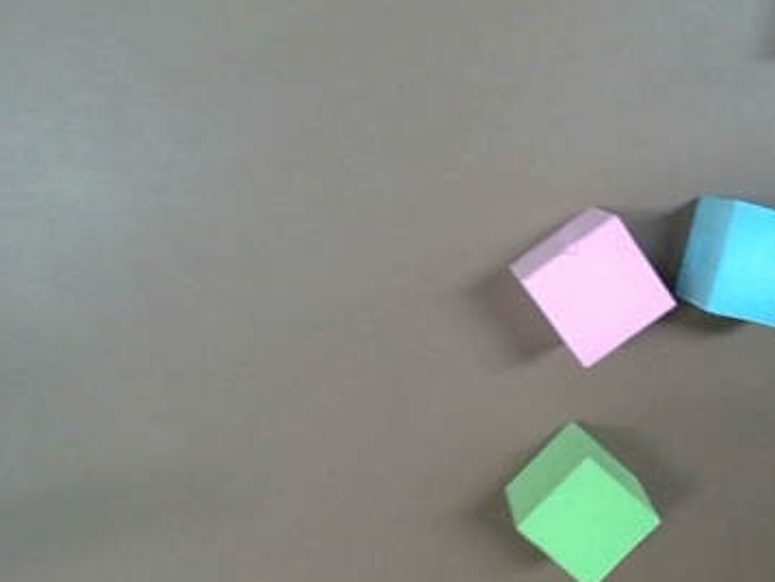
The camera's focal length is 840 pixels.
Question: Camera distance of the green block?
Answer: 47.2 cm

Question: How wide is the green block, so I know how far to open the claw?
Answer: 8.1 cm

